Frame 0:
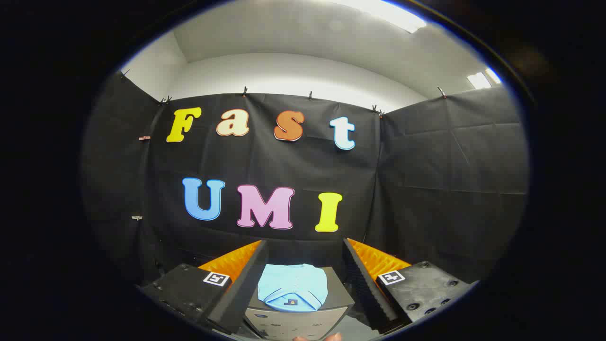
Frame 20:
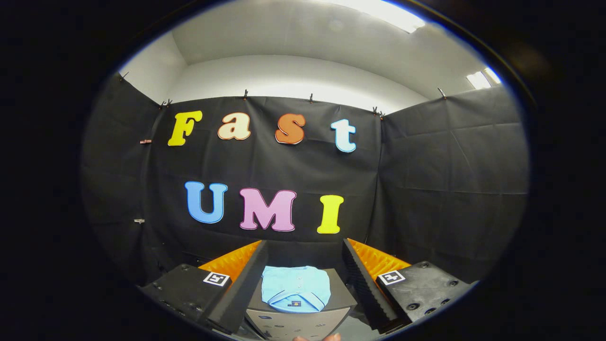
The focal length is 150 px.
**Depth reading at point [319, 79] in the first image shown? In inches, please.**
Maybe 57.4 inches.

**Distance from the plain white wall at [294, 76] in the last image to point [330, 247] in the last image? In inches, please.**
About 77.3 inches, straight-line.

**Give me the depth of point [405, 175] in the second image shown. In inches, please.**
I'd estimate 33.5 inches.

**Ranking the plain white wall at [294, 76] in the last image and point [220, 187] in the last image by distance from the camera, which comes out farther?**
The plain white wall at [294, 76] in the last image, I'd say.

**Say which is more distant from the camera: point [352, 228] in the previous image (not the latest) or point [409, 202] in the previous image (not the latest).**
Point [352, 228] in the previous image (not the latest), I'd say.

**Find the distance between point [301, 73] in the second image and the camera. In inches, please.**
57.2 inches, roughly.

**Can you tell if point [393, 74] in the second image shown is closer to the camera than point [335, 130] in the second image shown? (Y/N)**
N

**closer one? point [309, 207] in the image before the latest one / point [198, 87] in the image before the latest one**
It looks like point [309, 207] in the image before the latest one is nearer.

